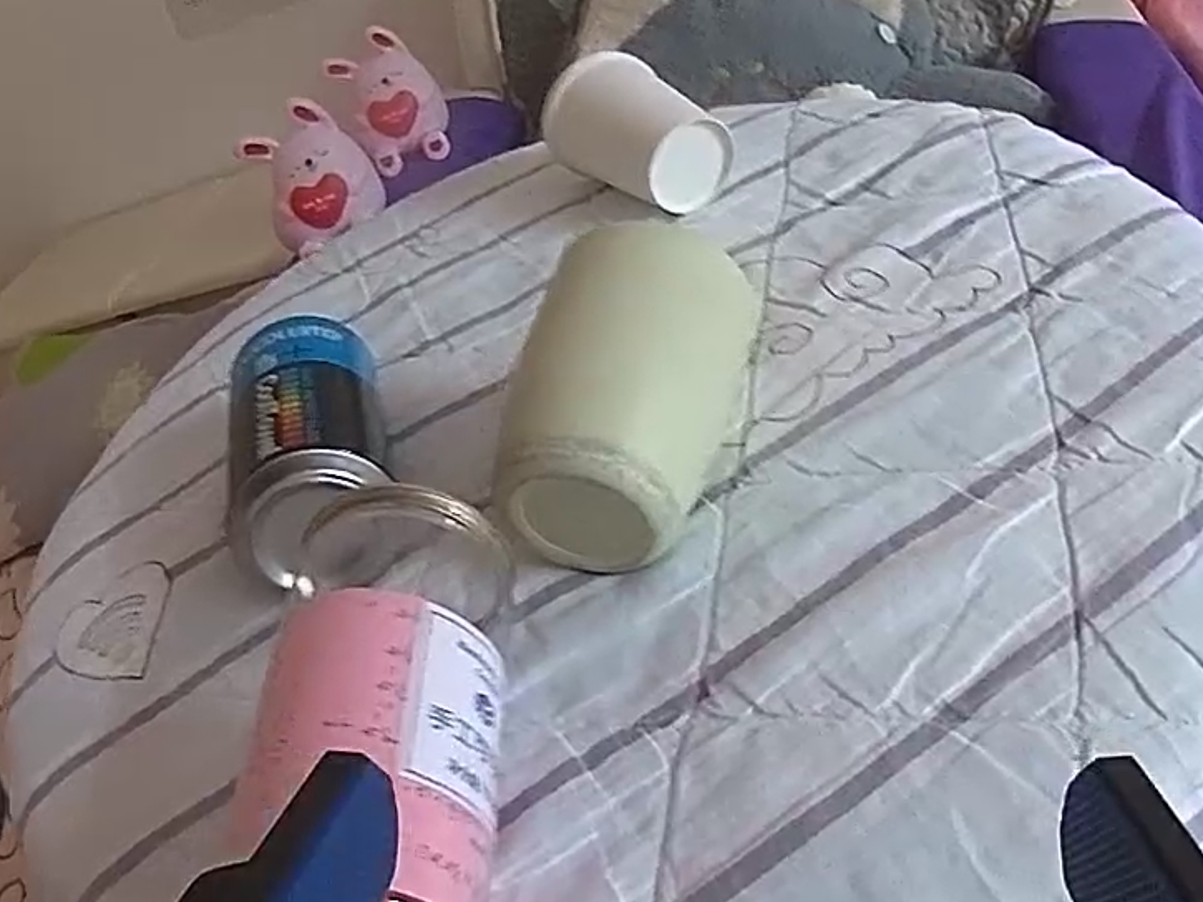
Query: Which of the two gets the larger horizontal pixel coordinate, the white paper cup @ x=619, y=120 or the grey plush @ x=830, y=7?
Result: The grey plush.
Query: If a horizontal line swept down the image from its top edge, which would it touch first, the beige cup @ x=638, y=360 or the white paper cup @ x=619, y=120?
Result: The white paper cup.
Query: Moving your eyes upward from the bottom of the picture, which do you hit first: the grey plush or the beige cup @ x=638, y=360?
Result: The beige cup.
Query: Ignoring the half of the frame that the grey plush is in, which half remains to look at, left or right?
Result: Left.
